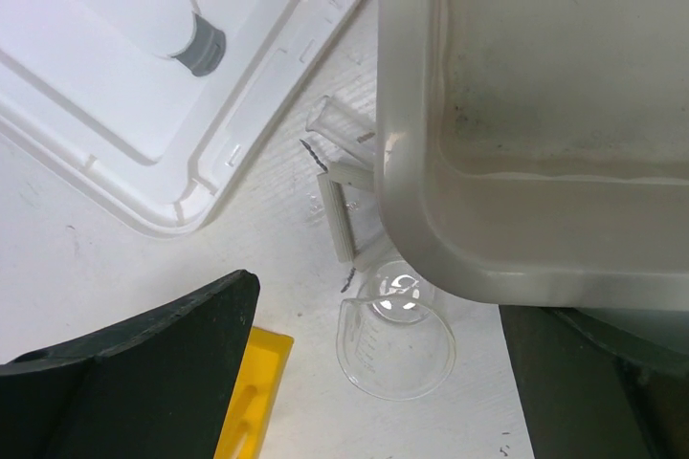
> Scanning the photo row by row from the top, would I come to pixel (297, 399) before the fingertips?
No.
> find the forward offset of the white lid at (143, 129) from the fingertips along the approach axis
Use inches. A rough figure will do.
I'd say 5 inches.
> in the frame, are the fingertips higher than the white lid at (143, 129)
No.
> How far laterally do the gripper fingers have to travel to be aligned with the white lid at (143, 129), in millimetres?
Estimate: 143 millimetres left.
